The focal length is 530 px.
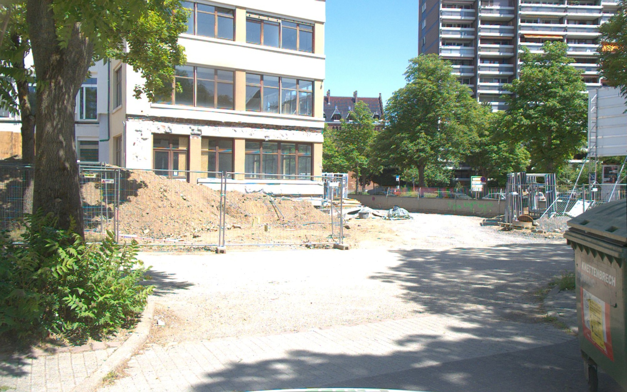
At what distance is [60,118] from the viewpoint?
19.3 ft

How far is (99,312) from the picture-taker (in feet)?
17.3

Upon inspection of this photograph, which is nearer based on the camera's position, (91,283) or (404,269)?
(91,283)

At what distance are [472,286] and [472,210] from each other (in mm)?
28844

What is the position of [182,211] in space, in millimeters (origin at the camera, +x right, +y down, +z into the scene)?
(-4933, 661, 19123)

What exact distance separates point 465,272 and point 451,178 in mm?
70954

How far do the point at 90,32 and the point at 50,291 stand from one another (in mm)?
2485

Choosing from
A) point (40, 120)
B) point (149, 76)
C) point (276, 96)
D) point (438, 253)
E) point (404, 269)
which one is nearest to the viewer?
point (40, 120)

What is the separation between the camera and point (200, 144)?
1294 inches

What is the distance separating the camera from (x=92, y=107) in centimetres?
4281

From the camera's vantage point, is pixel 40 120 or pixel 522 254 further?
pixel 522 254

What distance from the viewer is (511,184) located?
987 inches

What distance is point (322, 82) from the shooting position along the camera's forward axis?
3717cm

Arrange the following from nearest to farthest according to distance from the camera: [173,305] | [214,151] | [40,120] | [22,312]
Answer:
1. [22,312]
2. [40,120]
3. [173,305]
4. [214,151]

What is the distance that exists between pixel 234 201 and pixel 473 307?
17.4 m

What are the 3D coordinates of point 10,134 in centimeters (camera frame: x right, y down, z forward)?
(-2082, -375, 3567)

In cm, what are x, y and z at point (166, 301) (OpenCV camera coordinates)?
(-215, 146, 745)

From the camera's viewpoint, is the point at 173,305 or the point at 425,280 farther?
the point at 425,280

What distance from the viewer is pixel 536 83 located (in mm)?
35481

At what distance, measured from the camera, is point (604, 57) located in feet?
36.1

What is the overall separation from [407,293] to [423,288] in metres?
0.62

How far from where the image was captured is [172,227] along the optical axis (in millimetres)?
17809

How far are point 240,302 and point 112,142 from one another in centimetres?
3070
